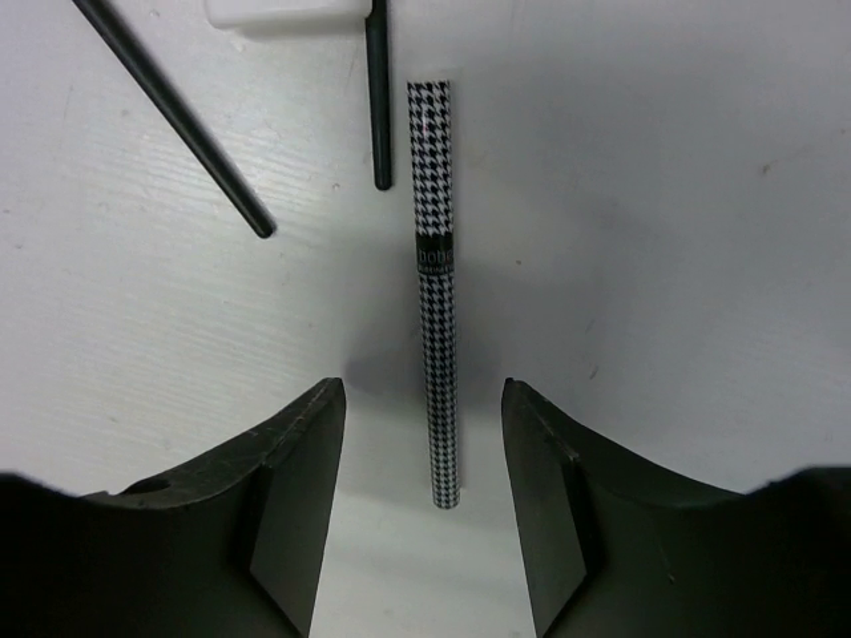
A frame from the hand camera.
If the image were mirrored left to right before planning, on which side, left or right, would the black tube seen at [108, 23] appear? right
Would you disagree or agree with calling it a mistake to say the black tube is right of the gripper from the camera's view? agree
